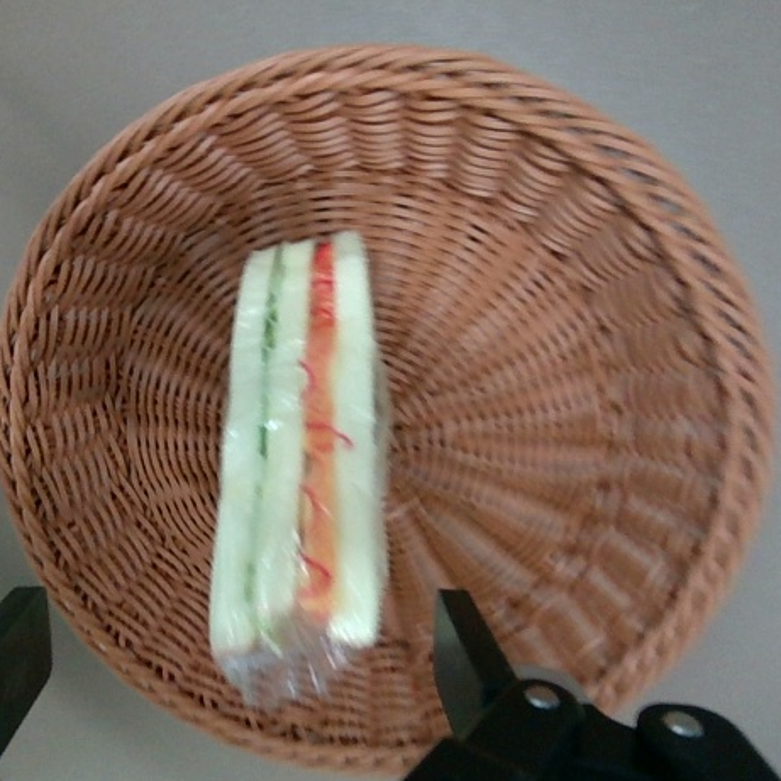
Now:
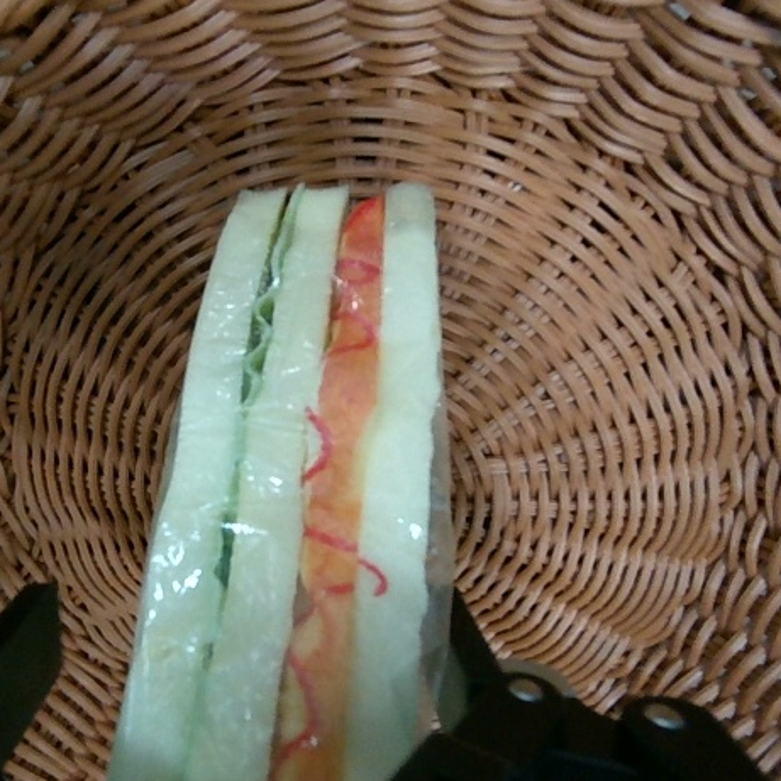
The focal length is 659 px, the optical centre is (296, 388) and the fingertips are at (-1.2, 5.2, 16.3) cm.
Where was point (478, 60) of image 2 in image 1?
[379, 155]
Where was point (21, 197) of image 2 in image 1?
[123, 275]
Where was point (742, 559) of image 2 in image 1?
[623, 443]
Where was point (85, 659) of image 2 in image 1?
[190, 588]
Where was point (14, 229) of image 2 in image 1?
[119, 295]
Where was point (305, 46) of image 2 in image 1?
[277, 164]
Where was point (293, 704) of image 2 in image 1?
[307, 508]
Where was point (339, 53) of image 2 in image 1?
[298, 163]
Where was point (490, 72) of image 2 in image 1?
[388, 160]
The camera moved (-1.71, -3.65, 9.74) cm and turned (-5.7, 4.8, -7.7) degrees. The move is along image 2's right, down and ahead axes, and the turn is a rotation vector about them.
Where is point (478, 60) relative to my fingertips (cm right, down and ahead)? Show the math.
In image 1: (379, 155)
Lens distortion: small
Without the rotation = (379, 155) rotated by (5.7, -4.8, 7.7) degrees = (362, 91)
Shift in x = 362 − 478 = -116 px
Pixels from centre = 362 − 296 = 66 px
Depth = (focal length × move right − pixels from centre × move ahead) ÷ shift = (659 × (-1.71) − 66 × 9.74) ÷ (-116) = (-1126.89 − 642.84) ÷ (-116) = -1769.73 ÷ (-116) = 15.3 cm
Right of the camera = (x − centre x) × depth ÷ focal length = (478 − 296) × 15.3 ÷ 659 = 4.2 cm
Down from the camera = (y − centre y) × depth ÷ focal length = (60 − 388) × 15.3 ÷ 659 = -7.6 cm
Offset = (right, down, depth) − fingertips = (4.2, -7.6, 15.3) − (-1.2, 5.2, 16.3) = (5.4, -12.8, -1.0) cm
If I closed now, would that point be between the fingertips? no
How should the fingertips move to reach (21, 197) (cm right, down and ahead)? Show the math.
In image 1: (123, 275)
Lens distortion: small
Without the rotation = (123, 275) rotated by (5.7, -4.8, 7.7) degrees = (80, 175)
Shift in x = 80 − 21 = 59 px
Pixels from centre = 80 − 296 = -216 px
Depth = (focal length × move right − pixels from centre × move ahead) ÷ shift = (659 × (-1.71) − (-216) × 9.74) ÷ 59 = (-1126.89 − (-2103.84)) ÷ 59 = 976.95 ÷ 59 = 16.6 cm
Right of the camera = (x − centre x) × depth ÷ focal length = (21 − 296) × 16.6 ÷ 659 = -6.9 cm
Down from the camera = (y − centre y) × depth ÷ focal length = (197 − 388) × 16.6 ÷ 659 = -4.8 cm
Offset = (right, down, depth) − fingertips = (-6.9, -4.8, 16.6) − (-1.2, 5.2, 16.3) = (-5.7, -10.0, 0.3) cm
If I closed now, would that point be between the fingertips? no
